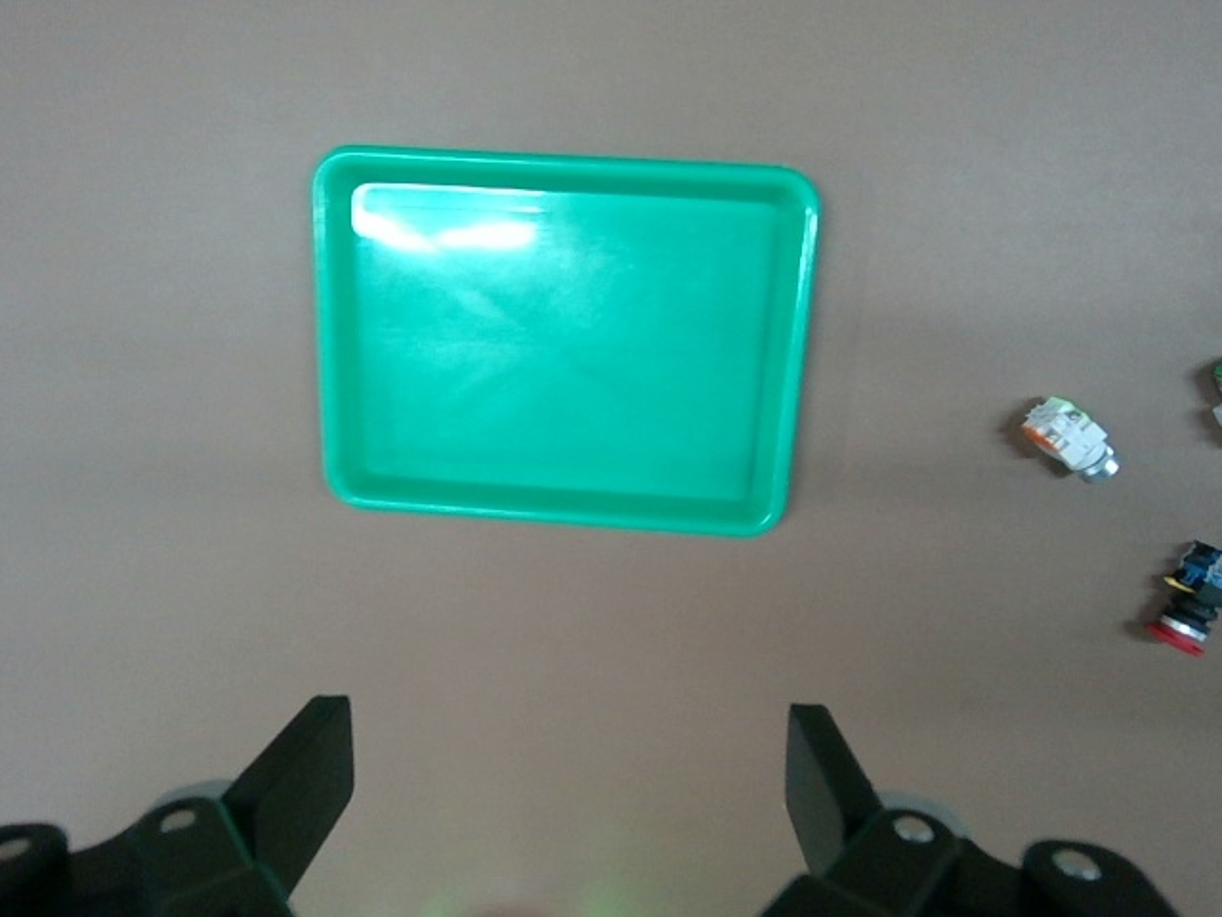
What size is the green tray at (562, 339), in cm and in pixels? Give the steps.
Real size ≈ 33.8 cm
Edge pixels: (318, 330), (803, 352)
Apparent size = √((803 - 318)² + (352 - 330)²) = 485 px
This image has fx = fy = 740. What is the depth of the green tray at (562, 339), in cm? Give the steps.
Depth = focal length · real size / apparent size = 740 · 33.8 / 485 = 51.6 cm
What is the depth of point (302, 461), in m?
0.568
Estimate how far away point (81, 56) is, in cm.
50.1
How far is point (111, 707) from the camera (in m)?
0.635
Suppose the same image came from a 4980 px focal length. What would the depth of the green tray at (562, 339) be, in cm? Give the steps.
Depth = focal length · real size / apparent size = 4980 · 33.8 / 485 = 347.1 cm
